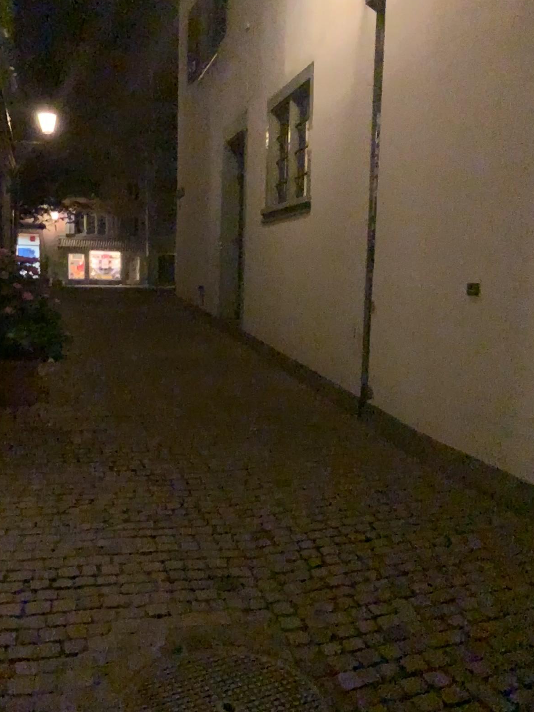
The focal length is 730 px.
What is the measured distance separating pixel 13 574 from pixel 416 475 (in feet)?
8.26

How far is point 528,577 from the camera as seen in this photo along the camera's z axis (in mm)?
3333

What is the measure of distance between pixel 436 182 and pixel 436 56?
805 millimetres

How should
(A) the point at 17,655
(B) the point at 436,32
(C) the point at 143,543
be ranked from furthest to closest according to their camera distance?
(B) the point at 436,32, (C) the point at 143,543, (A) the point at 17,655

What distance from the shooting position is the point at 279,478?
15.4 feet

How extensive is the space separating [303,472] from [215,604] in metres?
1.76

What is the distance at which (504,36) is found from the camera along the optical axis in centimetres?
417

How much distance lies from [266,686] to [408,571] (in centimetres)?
108

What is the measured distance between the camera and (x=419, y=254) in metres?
4.91

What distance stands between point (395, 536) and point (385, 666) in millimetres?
1097

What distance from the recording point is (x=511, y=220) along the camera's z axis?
4127 mm

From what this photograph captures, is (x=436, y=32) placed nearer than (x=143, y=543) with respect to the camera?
No

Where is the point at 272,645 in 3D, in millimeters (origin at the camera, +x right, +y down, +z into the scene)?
(22, 1132, 2866)

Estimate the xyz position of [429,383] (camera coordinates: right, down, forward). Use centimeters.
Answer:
(109, 18, 489)

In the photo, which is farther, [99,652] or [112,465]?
[112,465]

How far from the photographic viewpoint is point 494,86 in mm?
4253

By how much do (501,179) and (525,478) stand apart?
172cm

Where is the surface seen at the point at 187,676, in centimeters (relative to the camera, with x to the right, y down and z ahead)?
(-29, 115, 264)

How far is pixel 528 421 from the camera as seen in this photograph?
403cm

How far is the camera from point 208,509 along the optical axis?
4177 mm

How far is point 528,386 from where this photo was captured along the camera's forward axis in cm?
403

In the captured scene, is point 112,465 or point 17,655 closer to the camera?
point 17,655

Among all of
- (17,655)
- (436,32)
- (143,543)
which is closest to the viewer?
(17,655)
